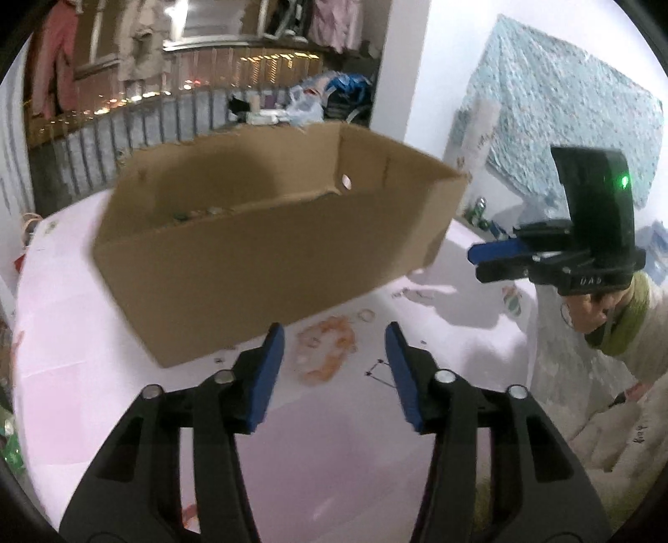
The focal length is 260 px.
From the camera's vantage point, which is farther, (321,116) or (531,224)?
(321,116)

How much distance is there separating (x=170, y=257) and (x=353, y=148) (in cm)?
30.9

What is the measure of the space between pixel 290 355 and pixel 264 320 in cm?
3.2

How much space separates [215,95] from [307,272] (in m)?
2.304

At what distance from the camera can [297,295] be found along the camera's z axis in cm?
17.8

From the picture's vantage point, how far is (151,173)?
0.761ft

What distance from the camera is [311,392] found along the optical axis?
160 mm

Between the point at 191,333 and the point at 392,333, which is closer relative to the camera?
the point at 392,333

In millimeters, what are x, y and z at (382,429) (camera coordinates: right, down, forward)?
(31, 108, 144)

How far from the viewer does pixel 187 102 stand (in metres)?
1.540

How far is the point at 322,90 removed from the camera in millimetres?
1444

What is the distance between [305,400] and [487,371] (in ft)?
0.510

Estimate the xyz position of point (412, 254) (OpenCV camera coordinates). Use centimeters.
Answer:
(7.3, -1.1, 23.6)

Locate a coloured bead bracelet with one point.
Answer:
(192,215)

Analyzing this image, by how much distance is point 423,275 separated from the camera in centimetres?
26.9

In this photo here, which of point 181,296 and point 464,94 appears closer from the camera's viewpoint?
point 181,296

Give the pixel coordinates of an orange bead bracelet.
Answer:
(330, 347)

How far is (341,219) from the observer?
0.152 metres

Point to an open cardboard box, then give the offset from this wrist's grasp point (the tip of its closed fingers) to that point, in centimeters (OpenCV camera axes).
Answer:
(272,251), offset (-3.5, -4.3, 0.8)

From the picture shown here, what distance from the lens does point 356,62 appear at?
1.703 metres
